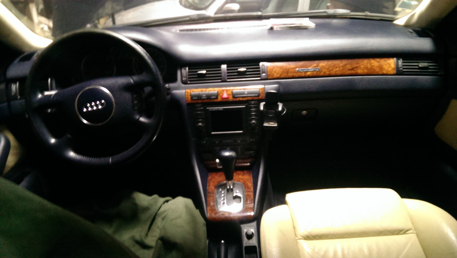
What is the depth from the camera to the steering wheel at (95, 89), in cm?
96.4
